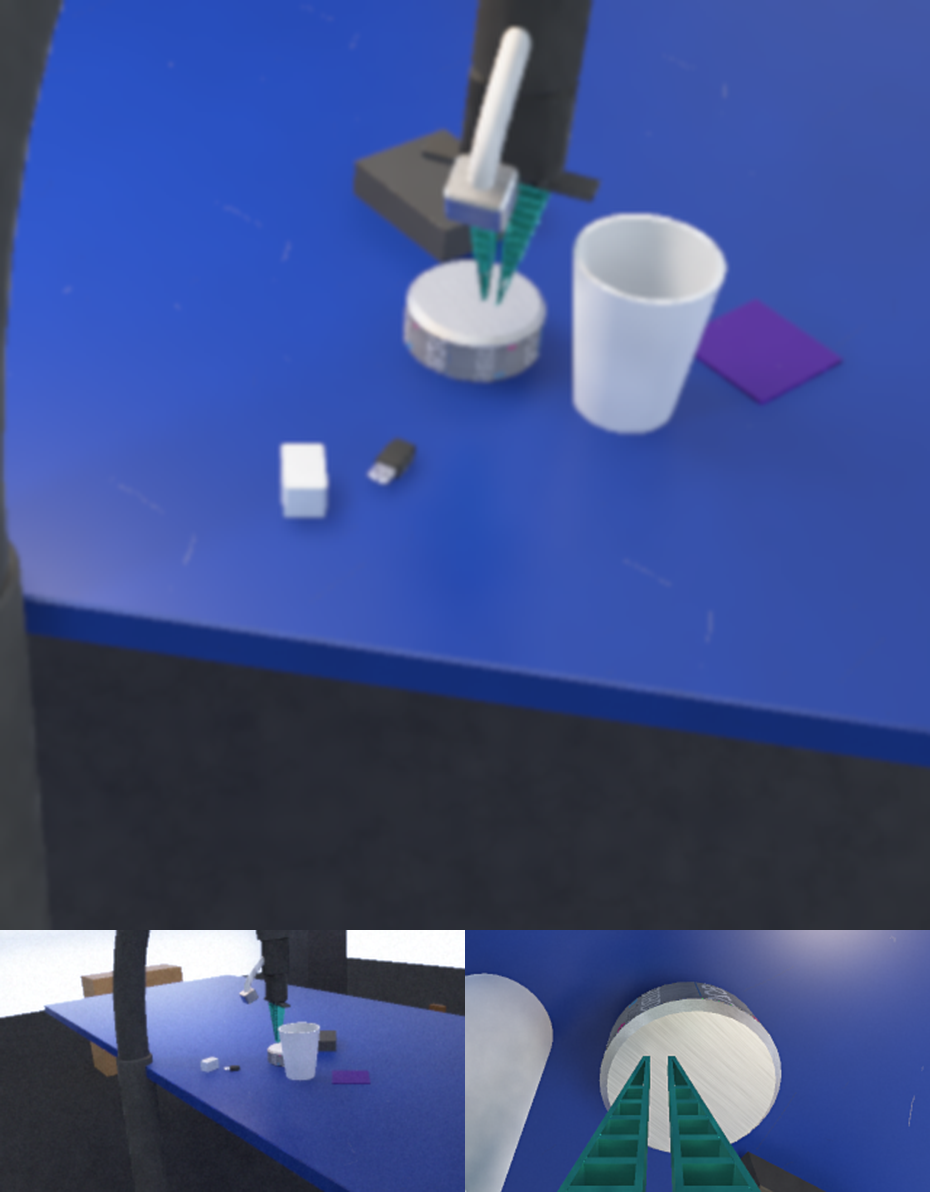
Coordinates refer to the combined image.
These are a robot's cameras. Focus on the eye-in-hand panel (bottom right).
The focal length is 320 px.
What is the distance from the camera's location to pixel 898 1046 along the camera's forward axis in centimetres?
19.5

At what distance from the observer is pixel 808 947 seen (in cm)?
15.9

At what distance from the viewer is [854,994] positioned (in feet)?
0.575

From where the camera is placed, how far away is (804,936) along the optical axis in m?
0.157

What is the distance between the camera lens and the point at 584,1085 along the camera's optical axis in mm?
182

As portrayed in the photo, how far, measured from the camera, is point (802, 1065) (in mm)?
193

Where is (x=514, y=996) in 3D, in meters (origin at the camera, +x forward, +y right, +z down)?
(0.134, -0.083, -0.029)

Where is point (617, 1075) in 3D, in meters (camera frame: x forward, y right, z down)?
(0.141, -0.037, 0.006)

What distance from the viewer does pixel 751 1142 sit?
218 mm

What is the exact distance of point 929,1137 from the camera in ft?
0.761

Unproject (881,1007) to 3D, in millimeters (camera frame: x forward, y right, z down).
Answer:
(181, 96, -30)

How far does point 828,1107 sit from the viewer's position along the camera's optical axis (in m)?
0.211
